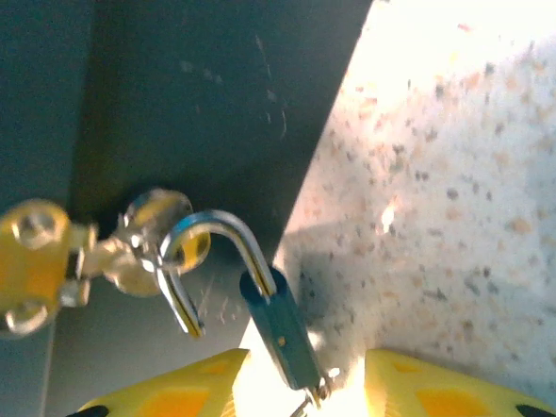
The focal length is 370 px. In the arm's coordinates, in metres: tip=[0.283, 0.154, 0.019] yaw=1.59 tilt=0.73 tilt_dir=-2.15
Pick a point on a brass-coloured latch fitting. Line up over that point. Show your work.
Brass-coloured latch fitting: at (38, 255)
Going straight down, the gripper lands at: (308, 367)
Error right in the image ≈ -0.017 m
Error up in the image ≈ 0.033 m
Image right, in the arm's axes = (cos(yaw), sin(yaw)) = (cos(1.59), sin(1.59)) = (-0.019, 1.000)
Image up, in the arm's axes = (-sin(yaw), cos(yaw)) = (-1.000, -0.019)
Move = error right × image right + error up × image up = -0.017 × (-0.019, 1.000) + 0.033 × (-1.000, -0.019) = (-0.033, -0.018) m
New position = tip + move = (0.283, 0.154) + (-0.033, -0.018) = (0.250, 0.136) m
Distance to move = √((-0.033)² + (-0.018)²) = 0.038 m
Lined up already (within 0.02 m)? 0.038 ≥ 0.02, so no
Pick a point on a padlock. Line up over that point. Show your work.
Padlock: at (282, 329)
Going straight down, the gripper lands at: (308, 367)
Error right in the image ≈ -0.003 m
Error up in the image ≈ 0.012 m
Image right, in the arm's axes = (cos(yaw), sin(yaw)) = (cos(1.59), sin(1.59)) = (-0.019, 1.000)
Image up, in the arm's axes = (-sin(yaw), cos(yaw)) = (-1.000, -0.019)
Move = error right × image right + error up × image up = -0.003 × (-0.019, 1.000) + 0.012 × (-1.000, -0.019) = (-0.012, -0.003) m
New position = tip + move = (0.283, 0.154) + (-0.012, -0.003) = (0.271, 0.151) m
Distance to move = √((-0.012)² + (-0.003)²) = 0.012 m
Lined up already (within 0.02 m)? 0.012 < 0.02, so yes
